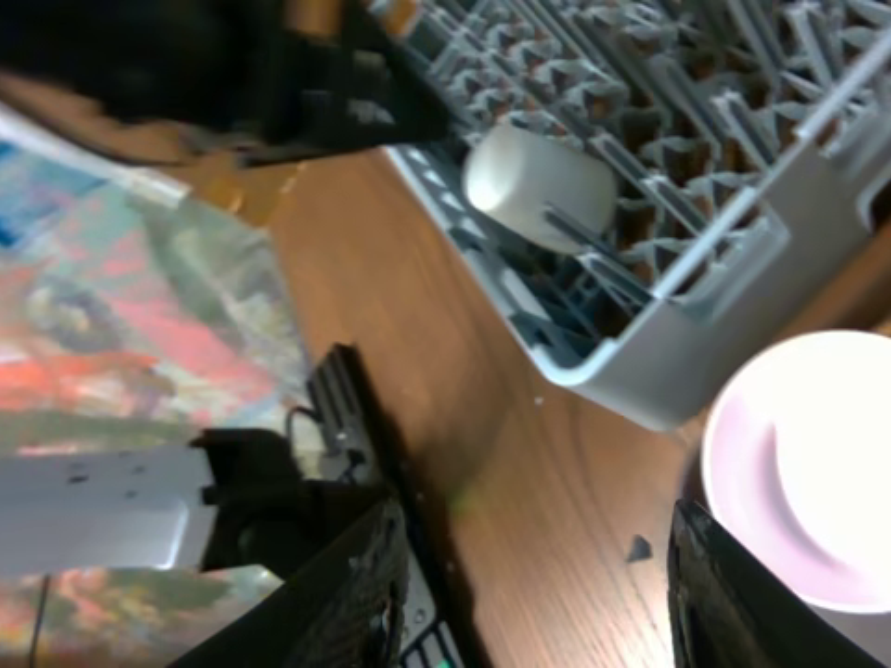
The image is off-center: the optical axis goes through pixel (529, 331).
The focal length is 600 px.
I need the 3D location of the white cup in the camera's coordinate frame (x right, y down, z forward). What is it in metres?
-0.001, -0.097, 0.369
